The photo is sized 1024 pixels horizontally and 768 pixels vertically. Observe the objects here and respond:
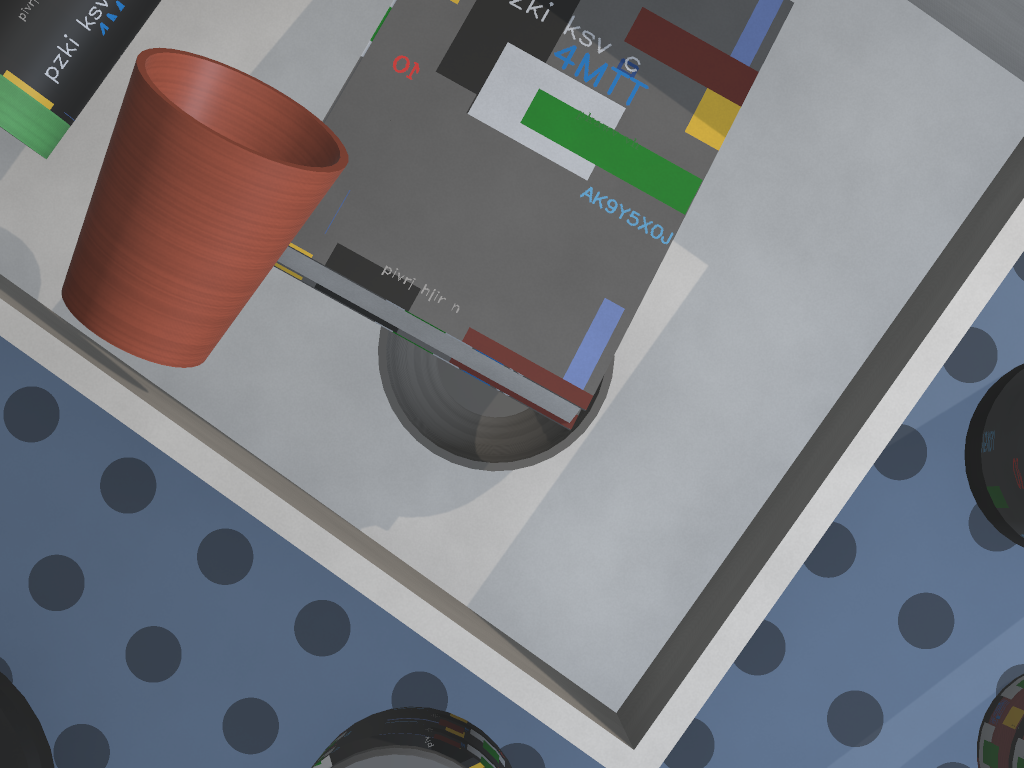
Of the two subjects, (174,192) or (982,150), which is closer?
(174,192)

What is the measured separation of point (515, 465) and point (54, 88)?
21.3cm

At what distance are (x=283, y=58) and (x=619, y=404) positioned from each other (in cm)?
18.1

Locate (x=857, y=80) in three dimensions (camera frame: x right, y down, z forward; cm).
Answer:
(13.0, -11.4, 110.6)

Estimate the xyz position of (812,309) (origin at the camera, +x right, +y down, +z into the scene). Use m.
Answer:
(0.112, -0.028, 1.102)

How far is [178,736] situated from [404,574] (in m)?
0.144

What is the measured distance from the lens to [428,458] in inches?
43.31

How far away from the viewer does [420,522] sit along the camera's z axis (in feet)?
3.606

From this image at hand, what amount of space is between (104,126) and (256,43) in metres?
0.065

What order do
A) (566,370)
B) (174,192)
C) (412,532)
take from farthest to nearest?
(412,532) → (566,370) → (174,192)

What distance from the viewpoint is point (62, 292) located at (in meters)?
0.980

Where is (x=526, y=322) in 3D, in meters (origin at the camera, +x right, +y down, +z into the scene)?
(0.005, -0.021, 1.012)

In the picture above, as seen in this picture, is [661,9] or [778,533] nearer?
[778,533]

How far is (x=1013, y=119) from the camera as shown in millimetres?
1105

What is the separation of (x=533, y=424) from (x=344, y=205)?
128mm

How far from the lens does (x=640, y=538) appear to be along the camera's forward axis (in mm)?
1099

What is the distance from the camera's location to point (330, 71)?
3.629 ft

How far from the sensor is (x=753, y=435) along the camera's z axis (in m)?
1.100

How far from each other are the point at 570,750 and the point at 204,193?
0.282m

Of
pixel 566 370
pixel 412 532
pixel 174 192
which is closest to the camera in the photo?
pixel 174 192

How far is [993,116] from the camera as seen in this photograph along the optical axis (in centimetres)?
110.5

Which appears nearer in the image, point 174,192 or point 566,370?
point 174,192

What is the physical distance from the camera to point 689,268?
110.3 cm
